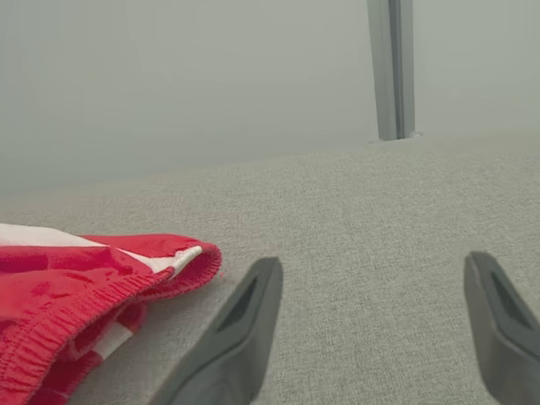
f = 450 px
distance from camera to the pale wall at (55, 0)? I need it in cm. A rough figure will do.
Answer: 63 centimeters.
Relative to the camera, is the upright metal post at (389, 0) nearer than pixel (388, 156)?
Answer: Nope.
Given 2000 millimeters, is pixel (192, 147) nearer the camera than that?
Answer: Yep.
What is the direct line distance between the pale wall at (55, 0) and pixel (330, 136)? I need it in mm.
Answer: 406 millimeters.
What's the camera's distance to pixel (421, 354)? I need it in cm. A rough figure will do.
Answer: 22 centimeters.
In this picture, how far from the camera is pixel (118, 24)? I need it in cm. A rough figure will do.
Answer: 64 centimeters.
